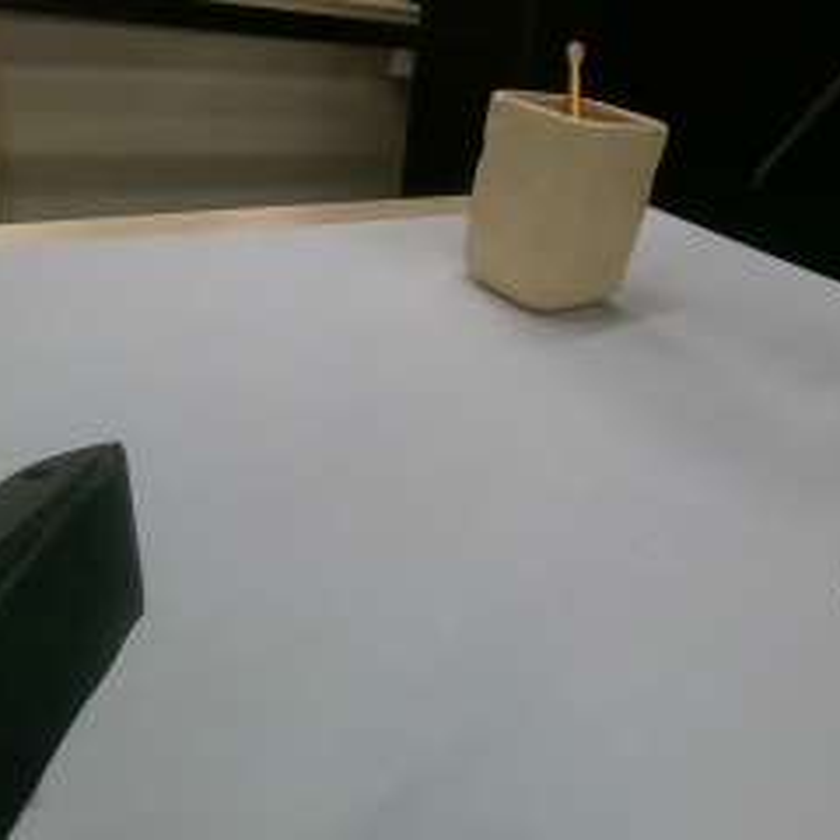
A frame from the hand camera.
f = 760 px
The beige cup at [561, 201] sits 405 mm from the camera.
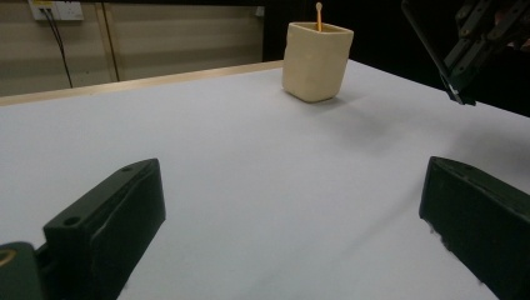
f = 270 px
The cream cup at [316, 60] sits 397 mm from the camera.
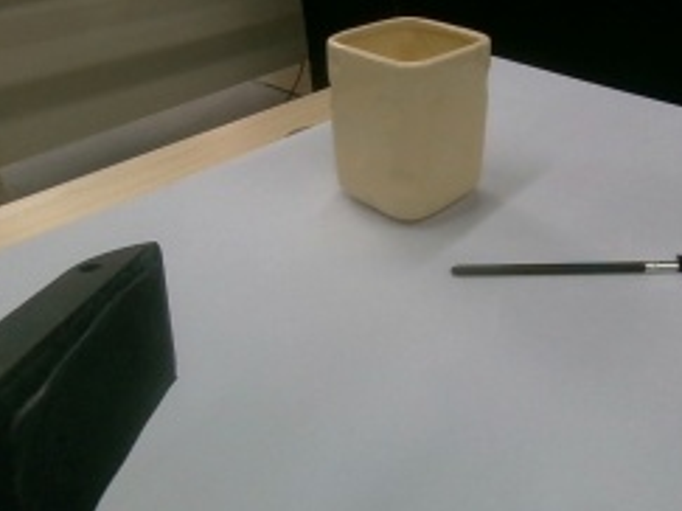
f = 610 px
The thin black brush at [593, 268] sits 355 mm from the camera.
